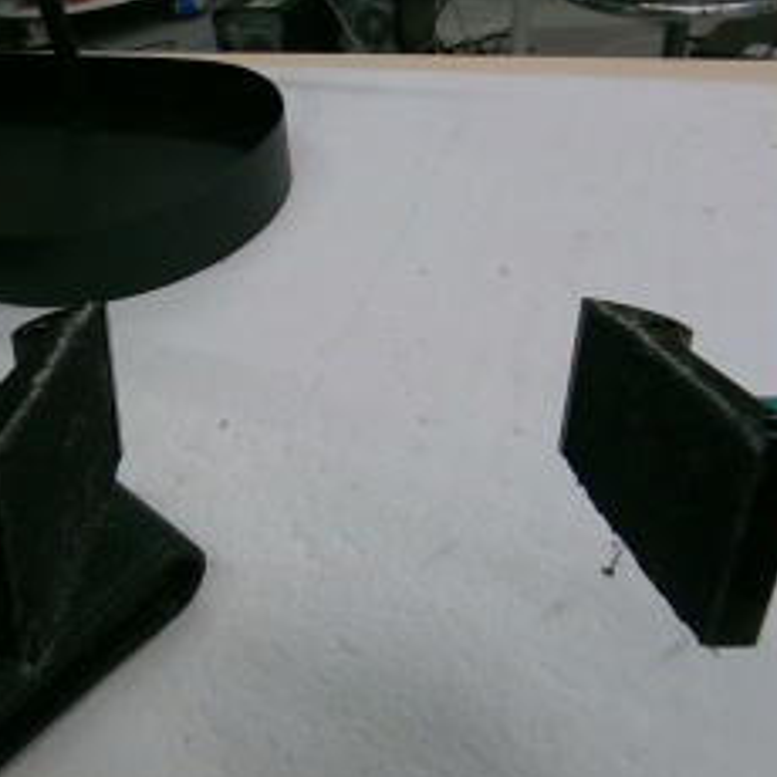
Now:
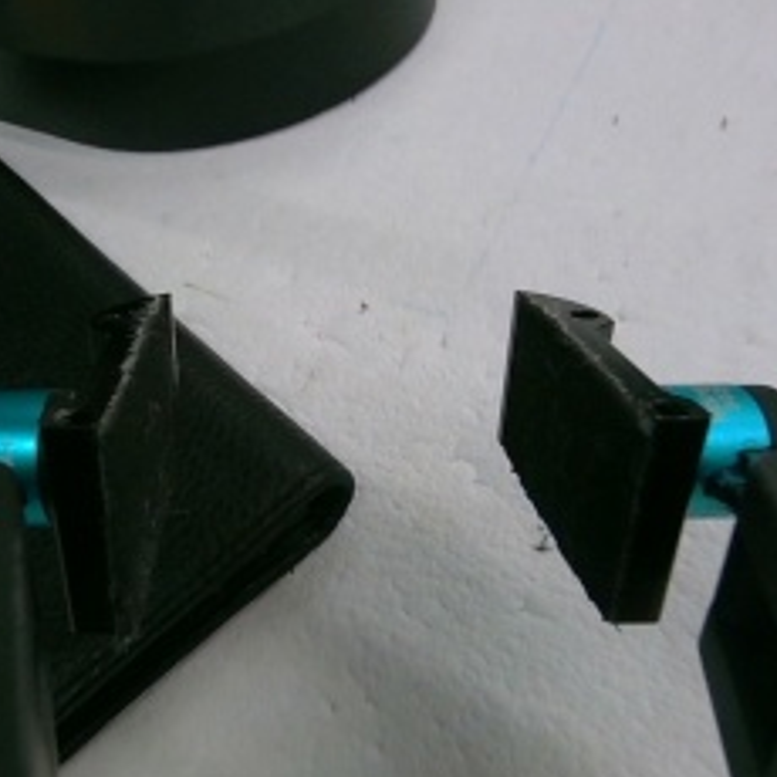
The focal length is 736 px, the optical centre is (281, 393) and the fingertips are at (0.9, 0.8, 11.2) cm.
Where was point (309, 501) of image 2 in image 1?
[164, 571]
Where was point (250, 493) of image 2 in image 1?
[117, 567]
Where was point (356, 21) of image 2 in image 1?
[229, 199]
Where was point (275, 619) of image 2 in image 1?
[142, 676]
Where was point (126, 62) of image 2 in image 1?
[32, 237]
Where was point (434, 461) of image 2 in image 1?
[274, 540]
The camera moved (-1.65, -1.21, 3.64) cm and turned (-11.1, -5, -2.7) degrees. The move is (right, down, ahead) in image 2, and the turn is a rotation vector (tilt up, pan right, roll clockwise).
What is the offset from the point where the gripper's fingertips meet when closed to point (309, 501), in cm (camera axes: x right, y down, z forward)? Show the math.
In image 1: (164, 571)
Lens distortion: small
Without the rotation = (164, 571) rotated by (11.1, 5, 2.7) degrees = (227, 420)
Disparity in x = 227 − 309 = -82 px
Pixels from centre = 227 − 281 = -54 px
Depth = (focal length × move right − pixels from centre × move ahead) / disparity = (736 × (-1.65) − (-54) × 3.64) / (-82) = (-1214.4 − (-196.56)) / (-82) = -1017.84 / (-82) = 12.4 cm
Right of the camera = (x − centre x) × depth / focal length = (309 − 281) × 12.4 / 736 = 0.5 cm
Down from the camera = (y − centre y) × depth / focal length = (501 − 393) × 12.4 / 736 = 1.8 cm
Offset = (right, down, depth) − fingertips = (0.5, 1.8, 12.4) − (0.9, 0.8, 11.2) = (-0.4, 1.0, 1.2) cm
Would closing now pinch that exact spot? maybe
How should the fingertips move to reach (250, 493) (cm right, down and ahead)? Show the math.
In image 1: (117, 567)
Lens distortion: small
Without the rotation = (117, 567) rotated by (11.1, 5, 2.7) degrees = (182, 414)
Disparity in y = 414 − 493 = -79 px
Pixels from centre = 414 − 393 = 21 px
Depth = (focal length × move down − pixels from centre × move ahead) / disparity = (736 × (-1.21) − 21 × 3.64) / (-79) = (-890.56 − 76.44) / (-79) = -967 / (-79) = 12.2 cm
Right of the camera = (x − centre x) × depth / focal length = (250 − 281) × 12.2 / 736 = -0.5 cm
Down from the camera = (y − centre y) × depth / focal length = (493 − 393) × 12.2 / 736 = 1.7 cm
Offset = (right, down, depth) − fingertips = (-0.5, 1.7, 12.2) − (0.9, 0.8, 11.2) = (-1.4, 0.9, 1.0) cm
Would closing now pinch that exact spot? maybe
